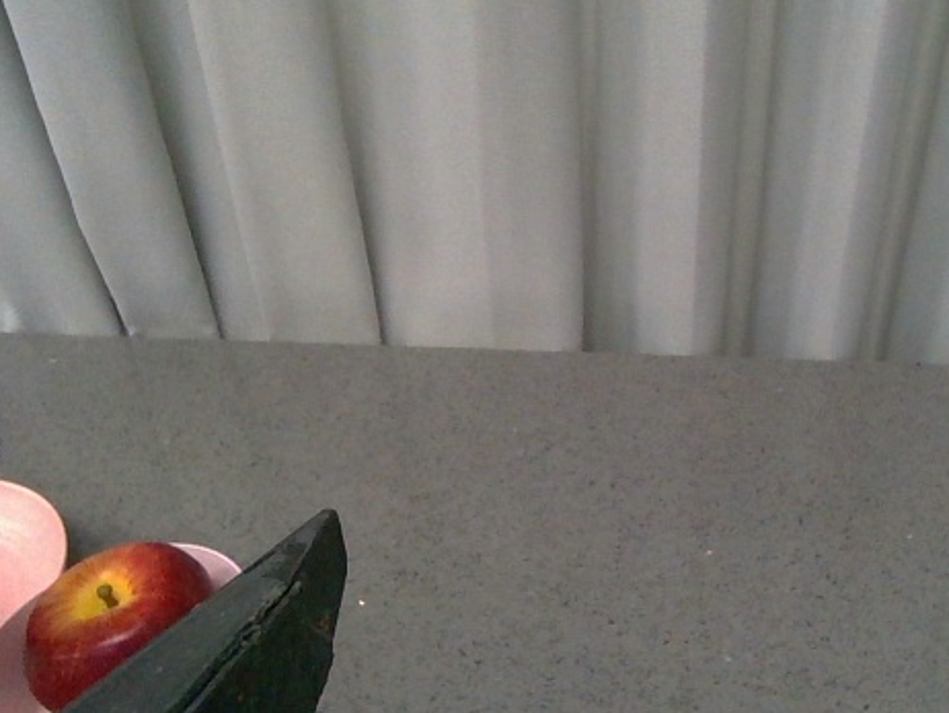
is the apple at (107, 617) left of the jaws yes
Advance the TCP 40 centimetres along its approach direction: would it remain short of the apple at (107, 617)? no
